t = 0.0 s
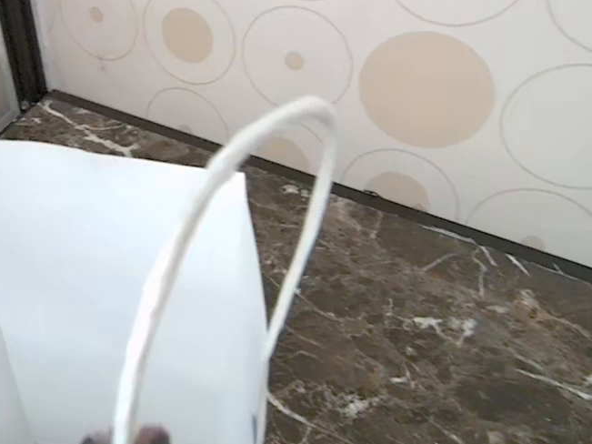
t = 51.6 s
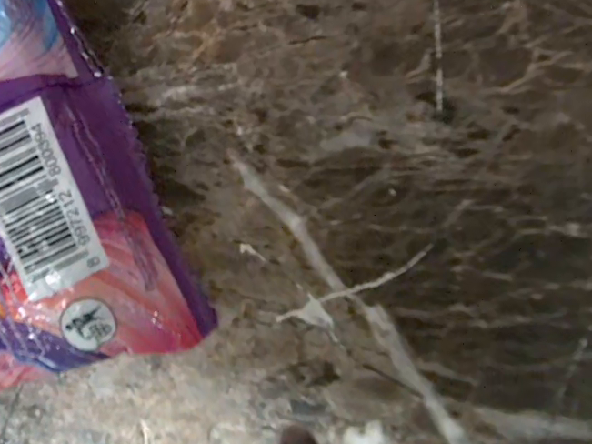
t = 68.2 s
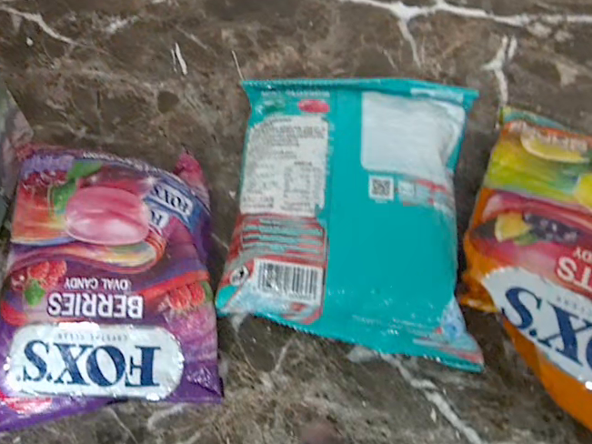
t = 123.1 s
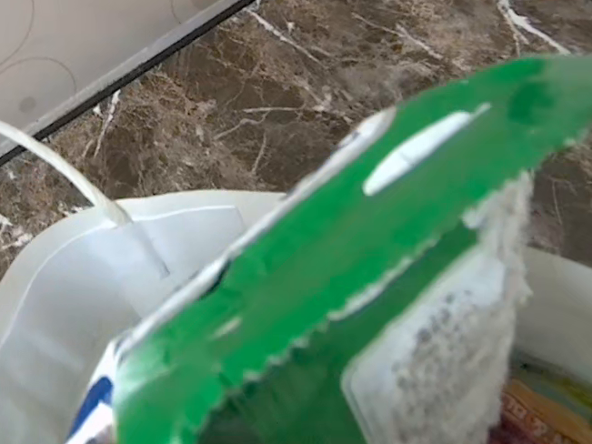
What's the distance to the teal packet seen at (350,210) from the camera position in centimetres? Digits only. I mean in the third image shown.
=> 35.1
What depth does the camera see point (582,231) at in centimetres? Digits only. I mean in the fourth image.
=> 45.6
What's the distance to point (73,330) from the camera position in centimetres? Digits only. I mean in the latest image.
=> 19.2
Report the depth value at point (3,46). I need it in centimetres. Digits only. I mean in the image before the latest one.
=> 41.5
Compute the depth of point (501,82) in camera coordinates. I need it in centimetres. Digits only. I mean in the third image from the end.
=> 13.5
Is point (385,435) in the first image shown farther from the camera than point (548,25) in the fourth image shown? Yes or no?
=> no
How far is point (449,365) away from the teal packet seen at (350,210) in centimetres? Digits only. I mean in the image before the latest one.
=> 8.9
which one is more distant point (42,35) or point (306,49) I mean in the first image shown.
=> point (42,35)
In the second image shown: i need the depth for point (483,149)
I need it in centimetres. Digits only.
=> 13.7
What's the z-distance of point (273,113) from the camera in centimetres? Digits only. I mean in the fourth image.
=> 50.7
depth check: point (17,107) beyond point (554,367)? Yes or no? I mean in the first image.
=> yes
